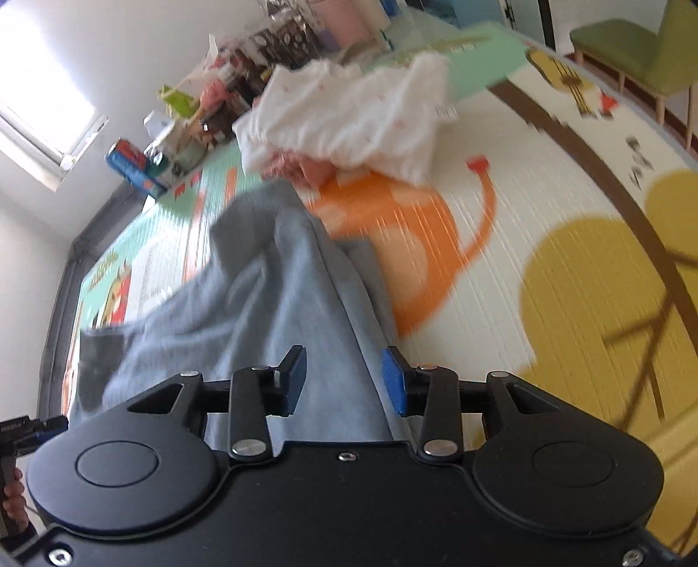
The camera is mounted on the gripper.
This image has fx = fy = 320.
Let me check the distance from pixel (438, 113) to pixel (369, 369).
A) 1026 mm B) 482 mm C) 2183 mm D) 227 mm
D
Which has the larger distance to the camera, pixel (100, 180) or pixel (443, 381)?
A) pixel (100, 180) B) pixel (443, 381)
A
Compare the depth of pixel (169, 32) and pixel (438, 113); which is closer to the camera?
A) pixel (438, 113) B) pixel (169, 32)
A
I'd like the distance from the camera to pixel (369, 369).
A) 186 mm B) 295 mm C) 467 mm
A
Is pixel (371, 273) in front of pixel (188, 178), as seen from the camera?
A) Yes B) No
A
